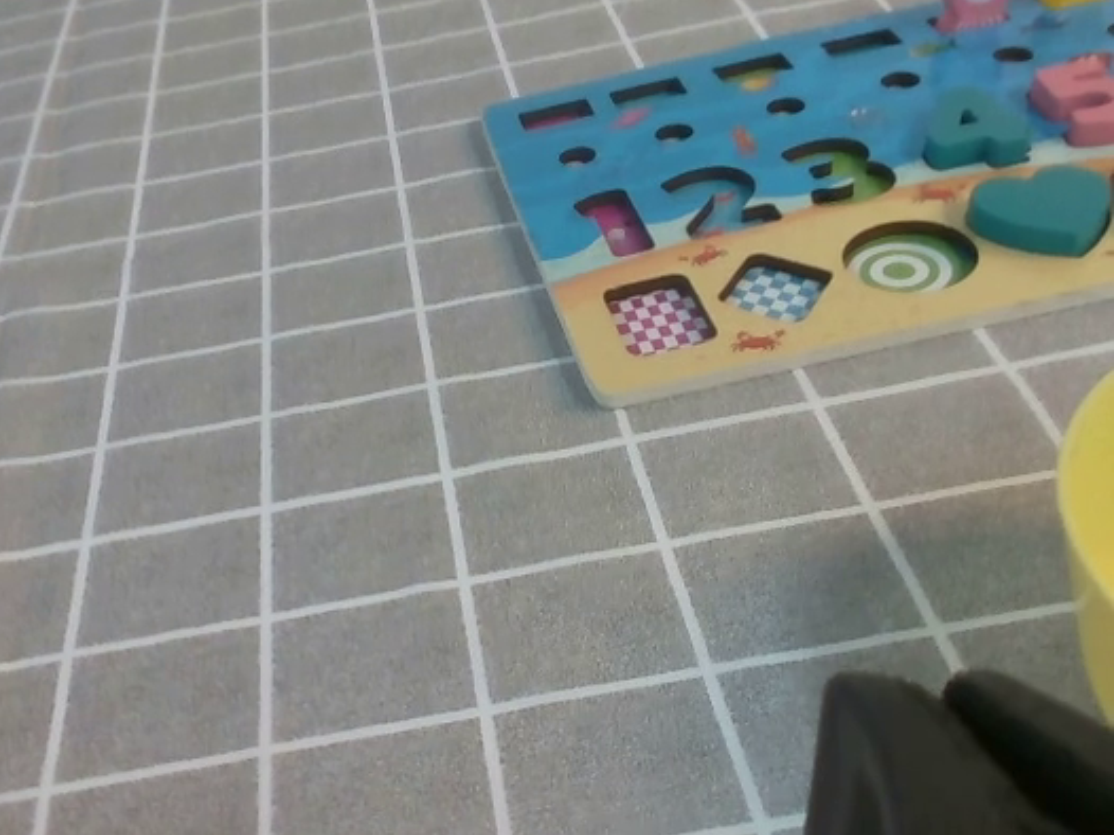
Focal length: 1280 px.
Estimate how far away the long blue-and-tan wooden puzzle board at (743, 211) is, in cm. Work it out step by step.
Physical span ≈ 15.9 cm
Edge pixels: (536, 258), (1062, 140)
Apparent span = √((1062 - 536)² + (258 - 140)²) = 539 px
Depth = focal length · physical span / apparent span = 1280 · 15.9 / 539 = 37.8 cm
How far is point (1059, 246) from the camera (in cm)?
34.3
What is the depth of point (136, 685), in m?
0.293
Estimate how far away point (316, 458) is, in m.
0.341
